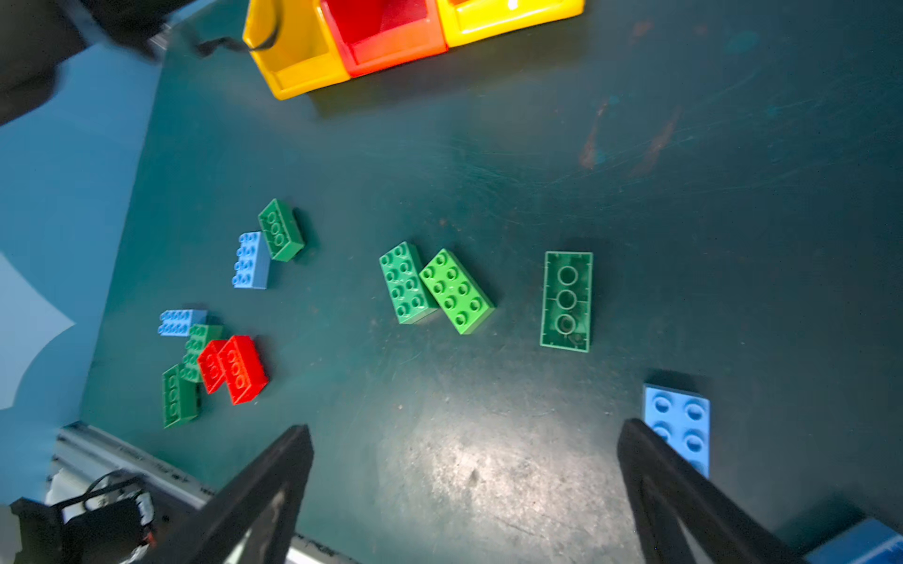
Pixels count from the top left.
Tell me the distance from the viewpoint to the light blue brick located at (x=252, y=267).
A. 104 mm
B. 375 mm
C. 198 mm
B. 375 mm
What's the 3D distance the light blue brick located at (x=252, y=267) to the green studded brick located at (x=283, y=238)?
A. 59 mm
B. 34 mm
A. 59 mm
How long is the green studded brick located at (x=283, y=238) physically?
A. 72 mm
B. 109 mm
A. 72 mm
